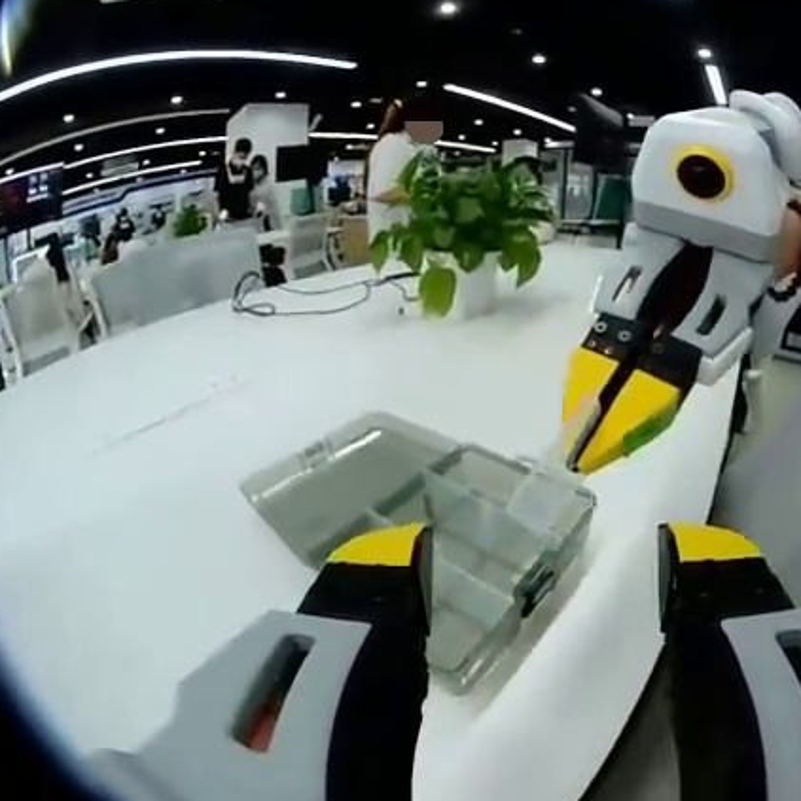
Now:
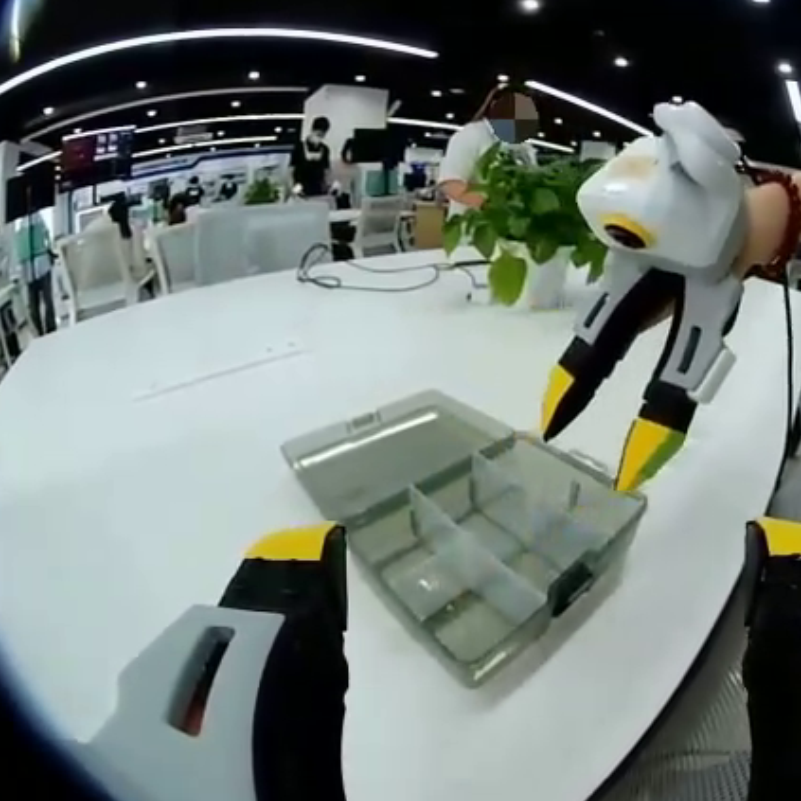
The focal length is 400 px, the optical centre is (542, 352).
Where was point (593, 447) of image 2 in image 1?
[539, 452]
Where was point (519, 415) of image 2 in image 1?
[461, 427]
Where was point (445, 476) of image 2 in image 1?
[401, 495]
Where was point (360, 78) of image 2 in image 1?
[281, 95]
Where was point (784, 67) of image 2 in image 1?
[704, 52]
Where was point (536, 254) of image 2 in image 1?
[464, 263]
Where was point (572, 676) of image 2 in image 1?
[552, 671]
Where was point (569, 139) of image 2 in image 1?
[489, 139]
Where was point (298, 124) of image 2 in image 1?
[221, 146]
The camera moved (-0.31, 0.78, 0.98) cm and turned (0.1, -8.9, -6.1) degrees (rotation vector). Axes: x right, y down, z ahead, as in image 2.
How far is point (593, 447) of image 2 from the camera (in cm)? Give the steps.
Same point in image 1: (539, 452)
Lens distortion: small
Without the rotation = (539, 452) rotated by (-0.1, 8.9, 6.1) degrees = (591, 456)
Disparity in y = 456 - 447 = 9 px, too small to triangulate
Depth ≈ 37.3 cm
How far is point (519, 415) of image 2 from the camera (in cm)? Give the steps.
Same point in image 1: (461, 427)
Lens distortion: small
Without the rotation = (461, 427) rotated by (-0.1, 8.9, 6.1) degrees = (517, 421)
Disparity in y = 421 - 415 = 6 px, too small to triangulate
Depth ≈ 41.4 cm
